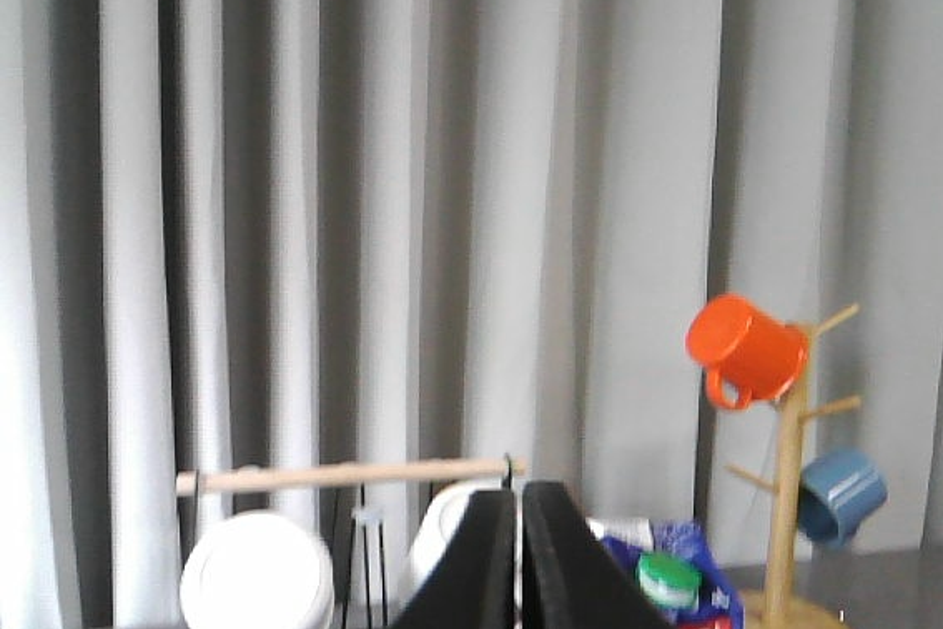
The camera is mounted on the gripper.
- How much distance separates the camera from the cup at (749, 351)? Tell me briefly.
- 0.633 m, roughly.
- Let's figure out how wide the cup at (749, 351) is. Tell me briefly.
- Roughly 0.091 m.
